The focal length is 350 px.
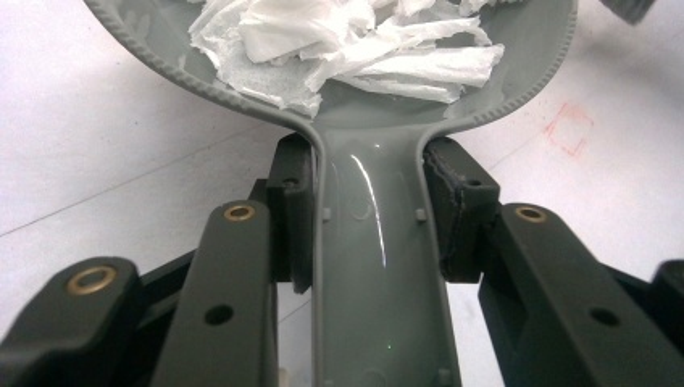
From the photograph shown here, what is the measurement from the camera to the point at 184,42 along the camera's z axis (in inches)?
4.35

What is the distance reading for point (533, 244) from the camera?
0.068m

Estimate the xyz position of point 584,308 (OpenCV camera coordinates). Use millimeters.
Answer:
(37, 18, 54)

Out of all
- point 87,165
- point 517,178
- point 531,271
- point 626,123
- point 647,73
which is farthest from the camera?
point 647,73

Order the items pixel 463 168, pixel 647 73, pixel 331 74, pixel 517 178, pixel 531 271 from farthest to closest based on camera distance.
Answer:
1. pixel 647 73
2. pixel 517 178
3. pixel 331 74
4. pixel 463 168
5. pixel 531 271

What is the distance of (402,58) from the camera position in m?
0.122

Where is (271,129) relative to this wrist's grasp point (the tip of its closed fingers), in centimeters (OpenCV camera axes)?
(-4.3, -3.0, 8.2)

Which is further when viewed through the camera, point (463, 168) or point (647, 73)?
point (647, 73)

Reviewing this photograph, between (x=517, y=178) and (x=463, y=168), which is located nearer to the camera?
(x=463, y=168)

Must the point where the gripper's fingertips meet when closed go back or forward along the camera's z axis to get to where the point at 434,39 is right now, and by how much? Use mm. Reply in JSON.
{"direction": "forward", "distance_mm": 20}

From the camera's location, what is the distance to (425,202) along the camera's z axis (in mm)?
90

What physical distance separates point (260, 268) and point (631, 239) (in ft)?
0.757

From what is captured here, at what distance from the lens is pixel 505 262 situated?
0.236ft

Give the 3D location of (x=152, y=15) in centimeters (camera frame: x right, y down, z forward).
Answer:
(-6.0, -5.6, 10.9)

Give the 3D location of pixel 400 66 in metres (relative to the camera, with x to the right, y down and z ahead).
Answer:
(0.020, -0.043, 0.119)

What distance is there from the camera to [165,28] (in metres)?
0.109

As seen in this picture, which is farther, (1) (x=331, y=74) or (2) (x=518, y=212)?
(1) (x=331, y=74)

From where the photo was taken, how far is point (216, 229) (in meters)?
0.071

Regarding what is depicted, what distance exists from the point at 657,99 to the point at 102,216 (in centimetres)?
38.2

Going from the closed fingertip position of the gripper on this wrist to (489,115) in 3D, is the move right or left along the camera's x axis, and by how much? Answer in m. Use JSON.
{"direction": "right", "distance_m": 0.039}

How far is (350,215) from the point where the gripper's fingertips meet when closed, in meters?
0.019

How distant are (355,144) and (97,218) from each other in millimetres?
124

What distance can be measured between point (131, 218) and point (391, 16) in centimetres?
13.9

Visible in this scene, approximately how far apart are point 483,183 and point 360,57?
6.3 centimetres

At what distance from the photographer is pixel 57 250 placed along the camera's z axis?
0.143 meters

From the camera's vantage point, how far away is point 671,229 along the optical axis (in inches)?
8.32

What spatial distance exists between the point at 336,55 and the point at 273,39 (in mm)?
21
